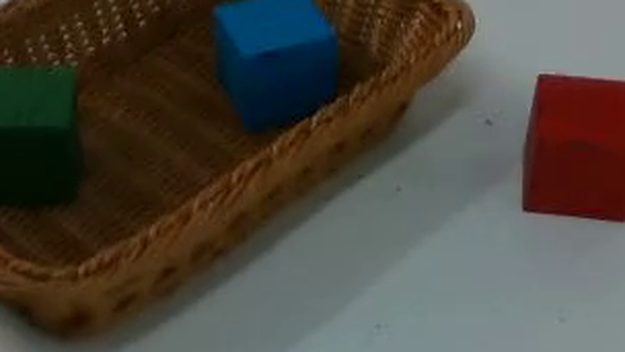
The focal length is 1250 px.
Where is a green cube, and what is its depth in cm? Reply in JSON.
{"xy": [23, 106], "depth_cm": 59.9}
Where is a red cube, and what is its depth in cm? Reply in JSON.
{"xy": [584, 155], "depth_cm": 58.5}
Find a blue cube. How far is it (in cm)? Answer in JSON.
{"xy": [278, 52], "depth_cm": 62.7}
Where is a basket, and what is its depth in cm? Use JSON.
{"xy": [177, 186], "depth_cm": 63.0}
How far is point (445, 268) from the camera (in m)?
0.591
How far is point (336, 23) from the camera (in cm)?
70.1
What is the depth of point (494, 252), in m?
0.598
